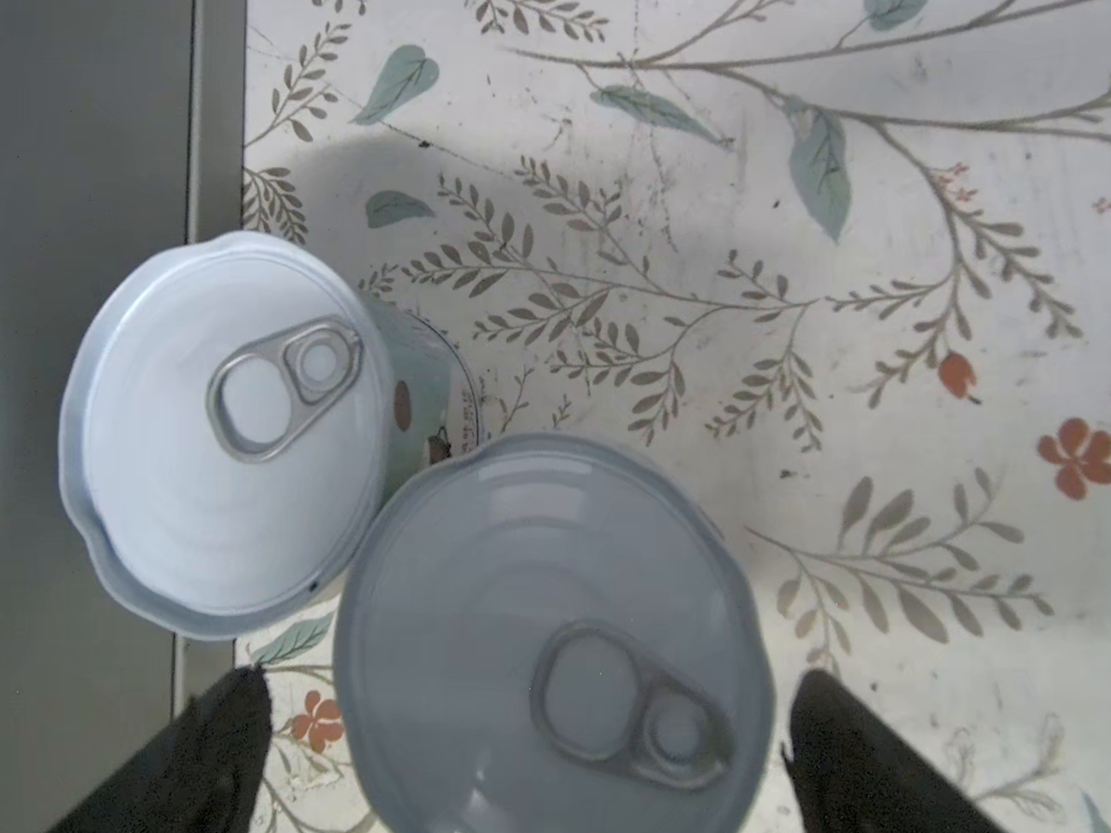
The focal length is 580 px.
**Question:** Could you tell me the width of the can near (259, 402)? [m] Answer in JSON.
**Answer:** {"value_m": 0.075}

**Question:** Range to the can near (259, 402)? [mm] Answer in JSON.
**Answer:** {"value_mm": 115}

